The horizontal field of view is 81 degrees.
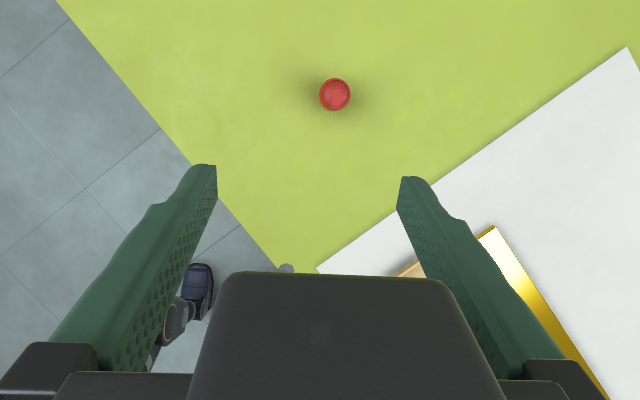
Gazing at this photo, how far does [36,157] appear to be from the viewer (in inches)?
49.60

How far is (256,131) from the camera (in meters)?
0.552

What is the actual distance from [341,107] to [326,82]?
0.117 ft

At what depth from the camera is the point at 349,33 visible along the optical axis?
529 mm

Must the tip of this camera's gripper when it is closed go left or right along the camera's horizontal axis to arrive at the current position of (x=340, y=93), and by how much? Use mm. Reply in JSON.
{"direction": "right", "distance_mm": 30}

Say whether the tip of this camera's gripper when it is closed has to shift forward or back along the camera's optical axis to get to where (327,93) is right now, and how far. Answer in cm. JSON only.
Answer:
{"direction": "forward", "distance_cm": 29.2}

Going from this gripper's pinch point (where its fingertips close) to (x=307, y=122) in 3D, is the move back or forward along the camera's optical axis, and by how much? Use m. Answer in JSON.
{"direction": "forward", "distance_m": 0.384}

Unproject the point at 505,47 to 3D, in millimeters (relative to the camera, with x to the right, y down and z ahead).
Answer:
(266, -219, 540)

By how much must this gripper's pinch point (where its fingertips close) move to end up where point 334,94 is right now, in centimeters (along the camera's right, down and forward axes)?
(2.2, -12.3, 29.1)

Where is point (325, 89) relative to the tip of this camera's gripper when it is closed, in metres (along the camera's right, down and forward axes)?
(0.011, -0.129, 0.291)

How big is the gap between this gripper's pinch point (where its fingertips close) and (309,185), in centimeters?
40.4

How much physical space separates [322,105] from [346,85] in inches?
1.89

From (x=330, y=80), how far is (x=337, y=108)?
3.5 cm

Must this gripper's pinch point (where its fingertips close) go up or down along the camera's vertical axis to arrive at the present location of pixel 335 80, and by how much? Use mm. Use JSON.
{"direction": "up", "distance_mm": 140}

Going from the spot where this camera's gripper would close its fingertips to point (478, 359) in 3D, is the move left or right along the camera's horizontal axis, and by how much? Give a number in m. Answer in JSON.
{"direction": "right", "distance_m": 0.022}

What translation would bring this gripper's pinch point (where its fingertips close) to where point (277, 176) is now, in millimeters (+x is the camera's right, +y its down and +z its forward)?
(-59, -30, 399)

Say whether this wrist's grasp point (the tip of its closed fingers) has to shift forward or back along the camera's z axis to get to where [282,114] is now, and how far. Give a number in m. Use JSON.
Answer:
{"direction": "forward", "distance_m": 0.380}

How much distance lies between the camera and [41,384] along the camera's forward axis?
6.4cm

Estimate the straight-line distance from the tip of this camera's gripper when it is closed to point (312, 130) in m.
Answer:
0.398

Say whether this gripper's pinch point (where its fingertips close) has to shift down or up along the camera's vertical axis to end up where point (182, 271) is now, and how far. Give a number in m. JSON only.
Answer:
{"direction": "down", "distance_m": 0.028}
